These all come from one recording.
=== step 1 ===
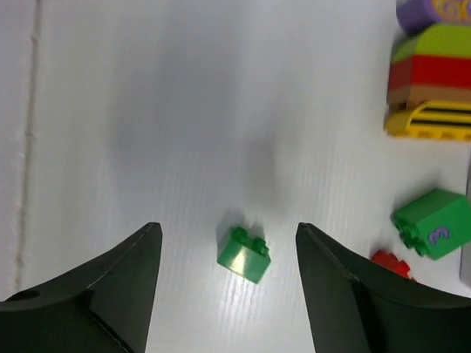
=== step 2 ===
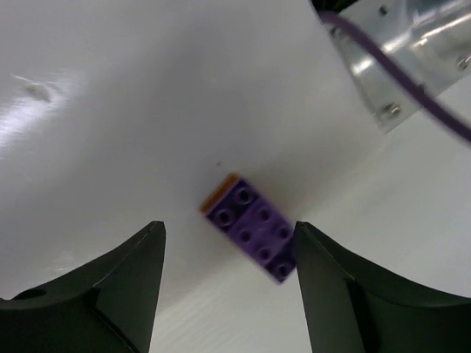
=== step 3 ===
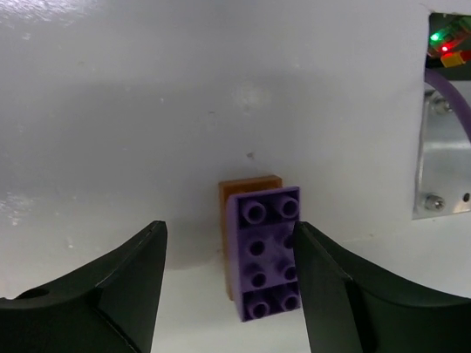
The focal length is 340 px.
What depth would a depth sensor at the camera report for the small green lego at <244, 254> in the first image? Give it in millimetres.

224 mm

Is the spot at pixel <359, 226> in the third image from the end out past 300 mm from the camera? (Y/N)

N

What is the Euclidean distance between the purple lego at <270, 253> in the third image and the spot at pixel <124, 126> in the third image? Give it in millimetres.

89 mm

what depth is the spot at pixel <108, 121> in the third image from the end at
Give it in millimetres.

241 mm

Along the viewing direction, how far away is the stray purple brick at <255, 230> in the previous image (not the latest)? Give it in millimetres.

201 mm

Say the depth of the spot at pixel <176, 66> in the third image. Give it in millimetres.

158 mm

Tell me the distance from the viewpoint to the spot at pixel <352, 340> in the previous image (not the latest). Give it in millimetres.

79 mm

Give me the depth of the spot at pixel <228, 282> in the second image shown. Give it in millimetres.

230 mm

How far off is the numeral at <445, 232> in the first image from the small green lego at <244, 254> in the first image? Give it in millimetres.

136 mm

